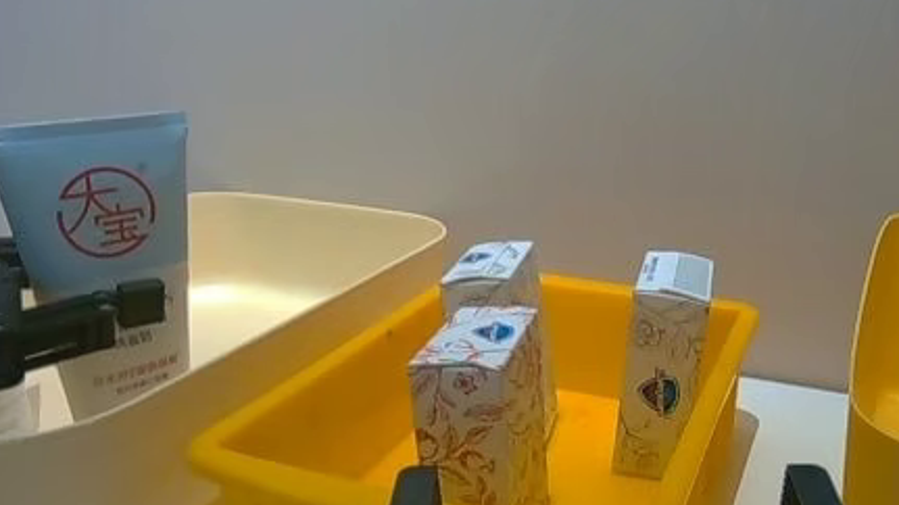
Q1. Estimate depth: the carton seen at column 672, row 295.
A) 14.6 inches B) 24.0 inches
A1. A) 14.6 inches

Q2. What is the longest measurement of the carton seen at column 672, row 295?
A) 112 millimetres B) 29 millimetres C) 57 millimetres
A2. A) 112 millimetres

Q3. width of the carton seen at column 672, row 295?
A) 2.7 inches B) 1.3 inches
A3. B) 1.3 inches

